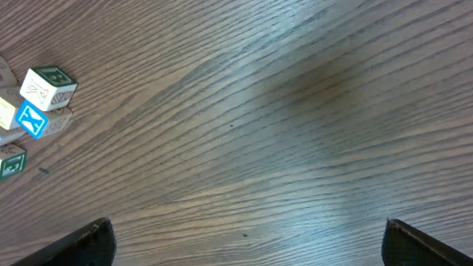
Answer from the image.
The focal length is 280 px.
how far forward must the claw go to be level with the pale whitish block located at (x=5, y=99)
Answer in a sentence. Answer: The forward offset of the pale whitish block located at (x=5, y=99) from the gripper's fingertips along the approach axis is 18.3 cm.
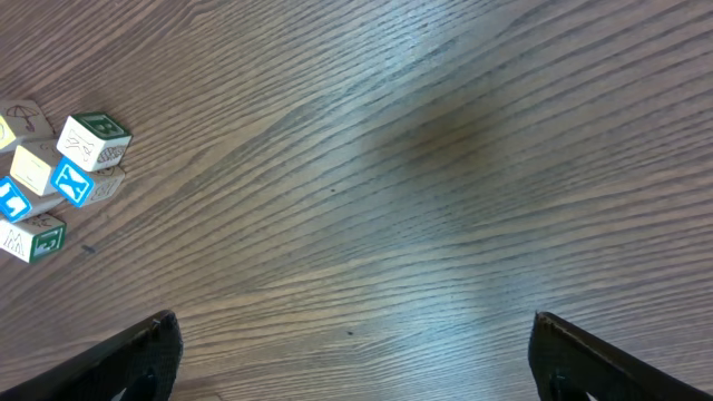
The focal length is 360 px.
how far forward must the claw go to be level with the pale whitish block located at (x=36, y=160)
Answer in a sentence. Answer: The forward offset of the pale whitish block located at (x=36, y=160) from the gripper's fingertips along the approach axis is 18.1 cm.
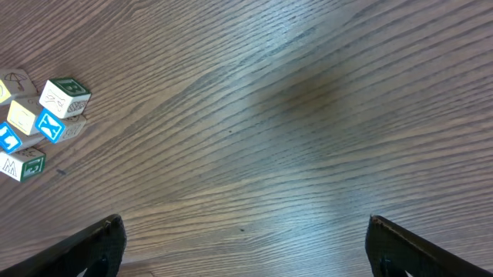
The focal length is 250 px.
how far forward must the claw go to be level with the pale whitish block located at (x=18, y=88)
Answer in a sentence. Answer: The forward offset of the pale whitish block located at (x=18, y=88) from the gripper's fingertips along the approach axis is 19.7 cm.
